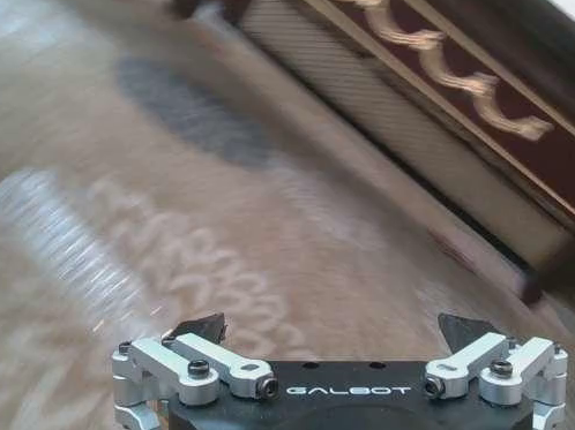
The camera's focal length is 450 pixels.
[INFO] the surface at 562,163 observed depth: 69.8 centimetres
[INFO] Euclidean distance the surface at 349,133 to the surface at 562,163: 120.9 centimetres
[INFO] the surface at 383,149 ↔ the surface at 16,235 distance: 172.9 centimetres
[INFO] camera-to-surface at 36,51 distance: 72.4 centimetres
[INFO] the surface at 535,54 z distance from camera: 66.4 centimetres
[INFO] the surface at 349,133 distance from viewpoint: 186.5 centimetres
